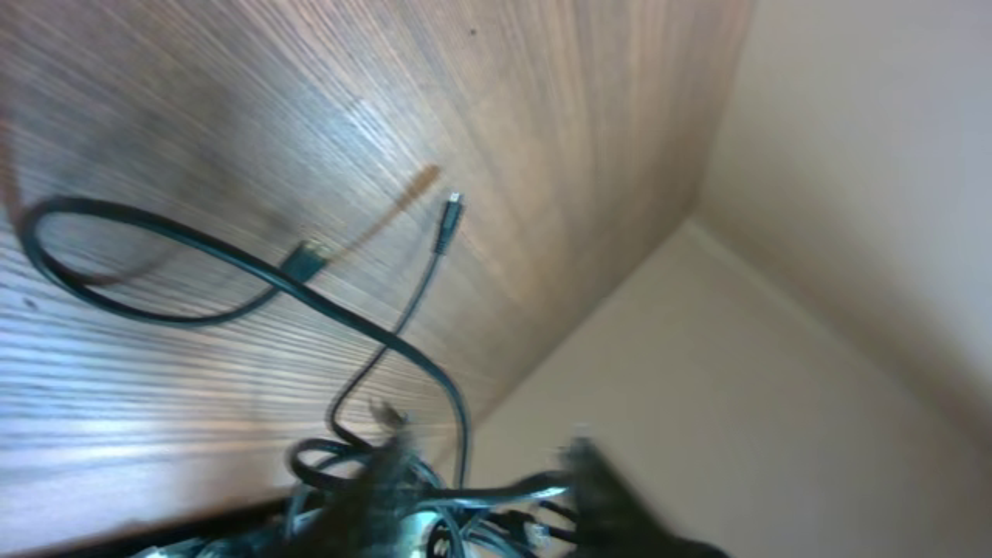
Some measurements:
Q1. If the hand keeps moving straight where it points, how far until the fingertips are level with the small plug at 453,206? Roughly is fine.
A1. 0.30 m

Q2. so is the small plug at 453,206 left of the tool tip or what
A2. Yes

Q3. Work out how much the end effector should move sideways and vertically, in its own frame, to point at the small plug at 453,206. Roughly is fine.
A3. 0.03 m left / 0.05 m down

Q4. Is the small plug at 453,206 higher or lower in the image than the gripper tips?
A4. Higher

